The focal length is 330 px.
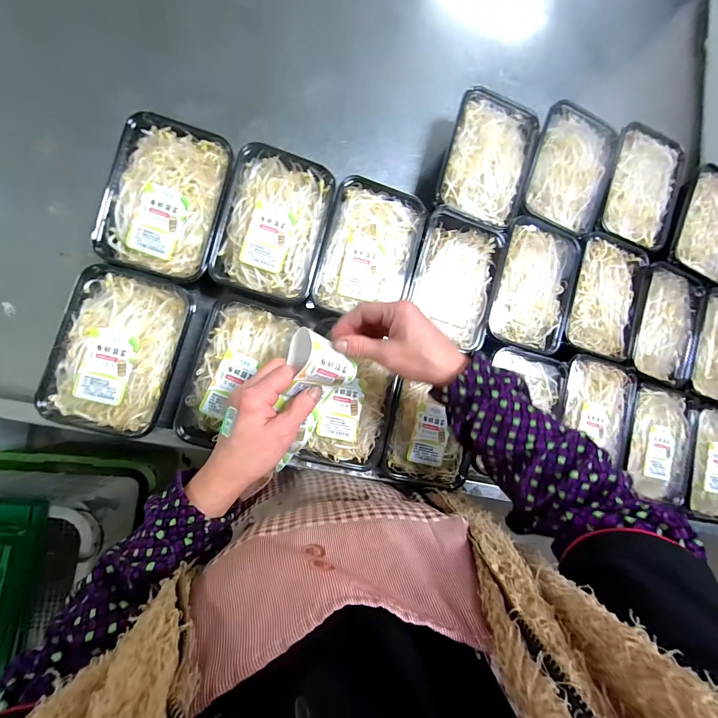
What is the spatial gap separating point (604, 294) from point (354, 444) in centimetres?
42.8

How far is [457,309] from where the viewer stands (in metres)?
0.46

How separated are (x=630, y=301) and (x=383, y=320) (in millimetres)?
430

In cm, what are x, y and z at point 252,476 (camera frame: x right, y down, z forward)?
(-9.2, 10.1, 28.9)

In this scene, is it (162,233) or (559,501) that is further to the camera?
(162,233)

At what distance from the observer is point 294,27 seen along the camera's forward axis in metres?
0.49

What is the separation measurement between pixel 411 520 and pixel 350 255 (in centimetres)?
31.1

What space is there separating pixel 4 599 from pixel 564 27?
1403 mm

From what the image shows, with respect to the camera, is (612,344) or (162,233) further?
(612,344)

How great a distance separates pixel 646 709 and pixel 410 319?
0.26 m

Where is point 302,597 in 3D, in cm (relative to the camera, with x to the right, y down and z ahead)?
(-3.3, 14.0, 19.6)

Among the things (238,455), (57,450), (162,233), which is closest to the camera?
(238,455)

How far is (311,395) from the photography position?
12.70 inches

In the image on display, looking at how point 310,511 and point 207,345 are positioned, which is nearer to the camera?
point 310,511

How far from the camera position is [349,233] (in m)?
0.43

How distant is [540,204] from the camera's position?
0.48 meters

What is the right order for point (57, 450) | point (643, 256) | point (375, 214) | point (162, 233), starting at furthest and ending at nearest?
point (57, 450) → point (643, 256) → point (375, 214) → point (162, 233)

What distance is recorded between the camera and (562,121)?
48.2 cm

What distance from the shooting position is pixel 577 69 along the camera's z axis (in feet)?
2.24

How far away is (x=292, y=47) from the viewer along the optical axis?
0.49 meters

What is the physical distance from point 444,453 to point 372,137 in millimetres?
475

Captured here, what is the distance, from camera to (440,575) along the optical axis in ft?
0.74

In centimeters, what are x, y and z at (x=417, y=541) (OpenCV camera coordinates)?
(4.3, 13.6, 24.9)
